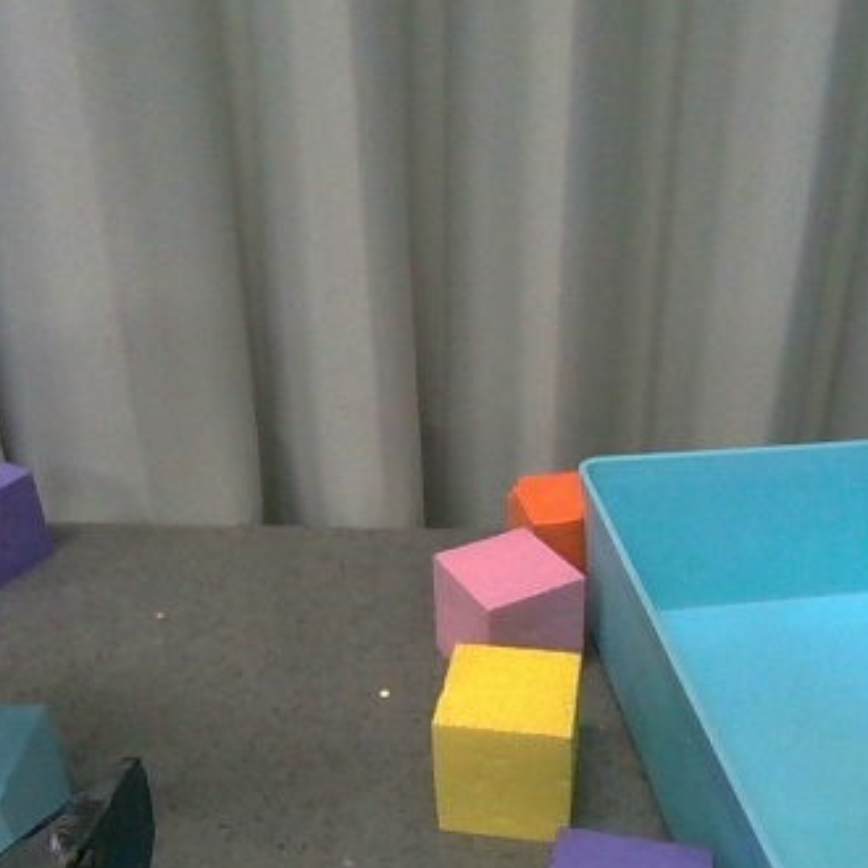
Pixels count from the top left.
Q1. Would you mind estimating how wide the yellow cube near column 506, row 722 is? Measure in metres.
A1. Somewhere near 0.060 m.

Q2. Tell me the distance from the camera to the yellow cube near column 506, row 722. Measure in metres.
A2. Roughly 0.438 m.

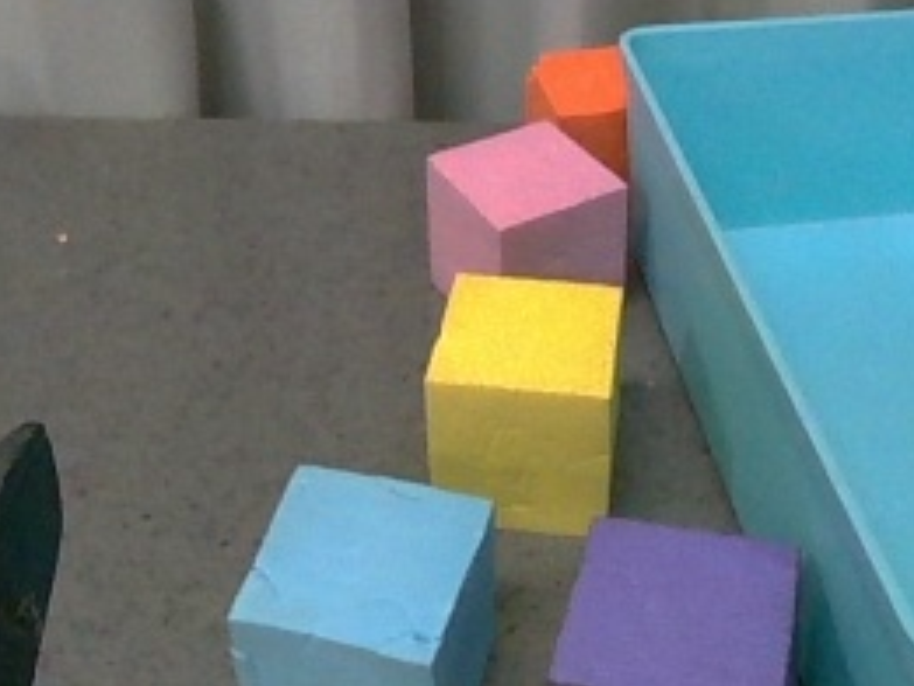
Q3. Tell me the distance from the camera to the yellow cube near column 523, row 379. Measure in metres.
A3. Roughly 0.442 m.

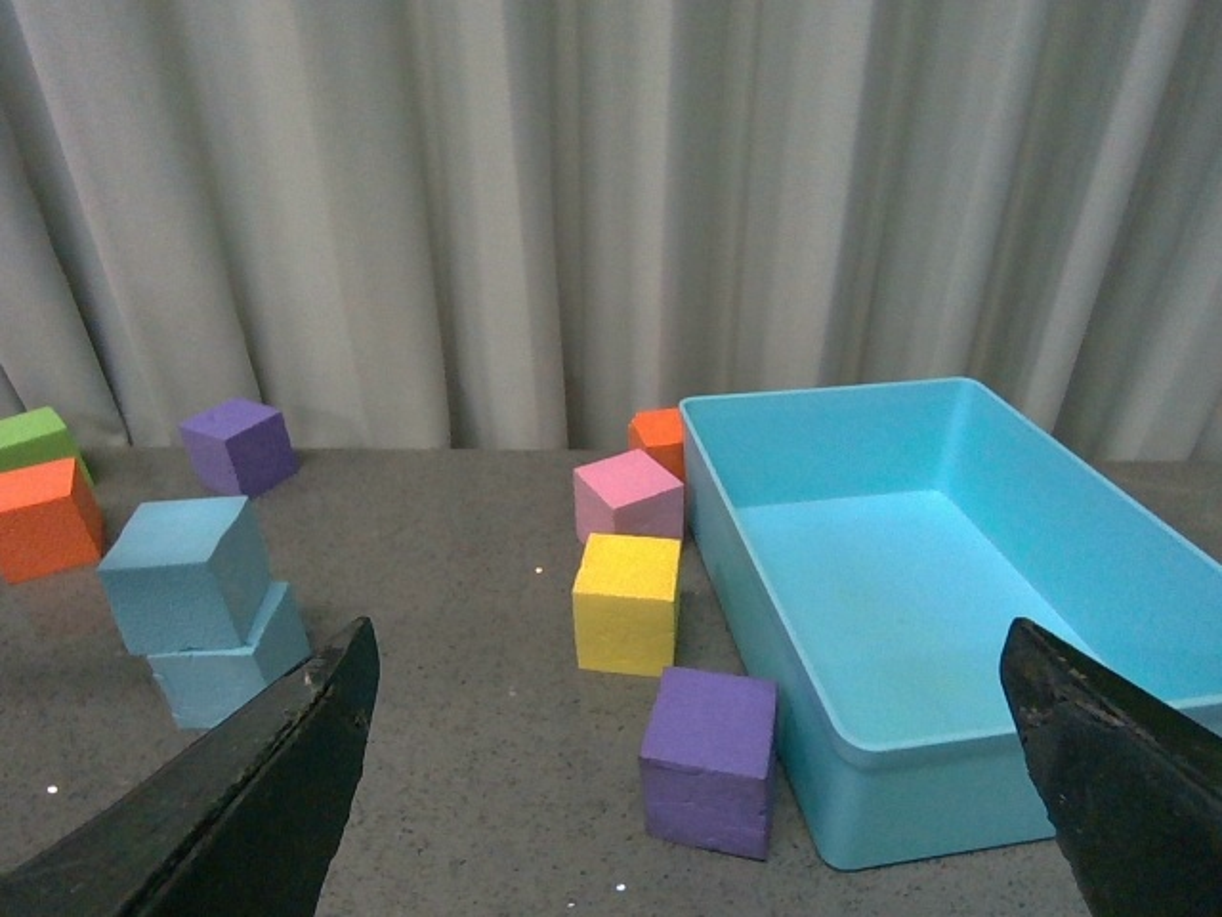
Q4. Tell me the distance from the camera to the yellow cube near column 625, row 591. Measure in metres.
A4. Roughly 0.437 m.

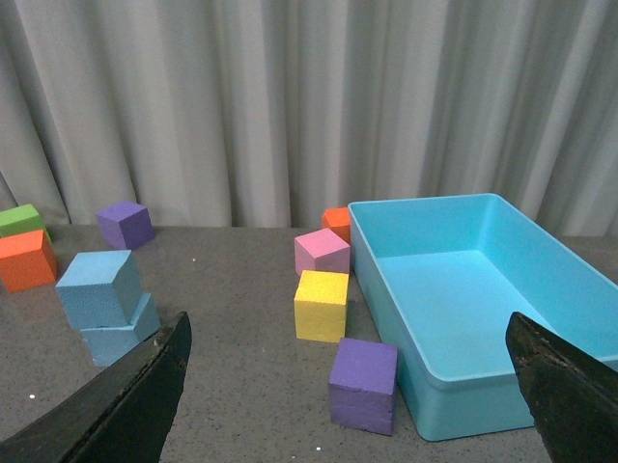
Q5. Tell me the distance from the camera to the yellow cube near column 321, row 299. Measure in metres.
A5. Roughly 0.438 m.

